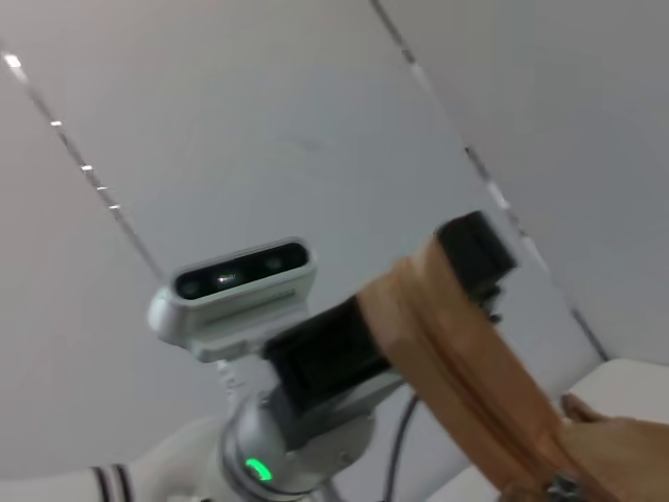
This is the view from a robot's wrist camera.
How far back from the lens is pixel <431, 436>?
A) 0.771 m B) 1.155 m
A
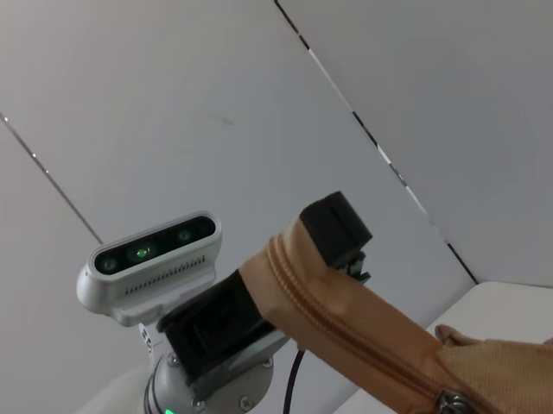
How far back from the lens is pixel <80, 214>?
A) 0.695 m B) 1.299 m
A
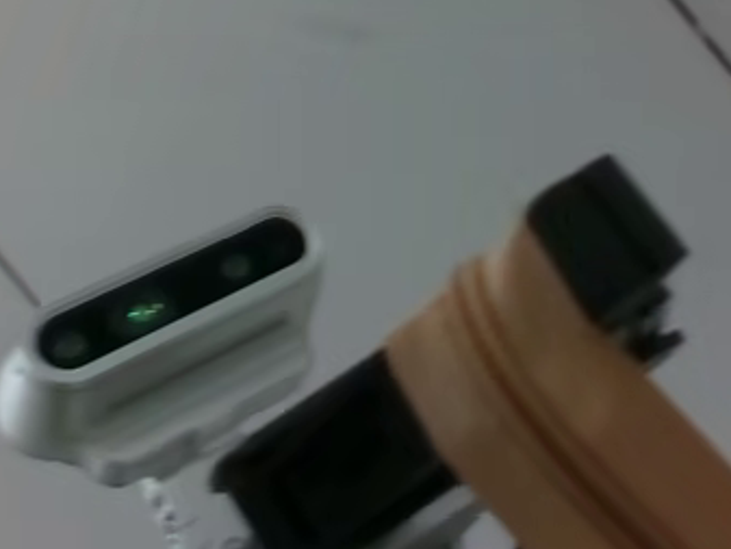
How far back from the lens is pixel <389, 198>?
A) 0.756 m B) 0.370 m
A
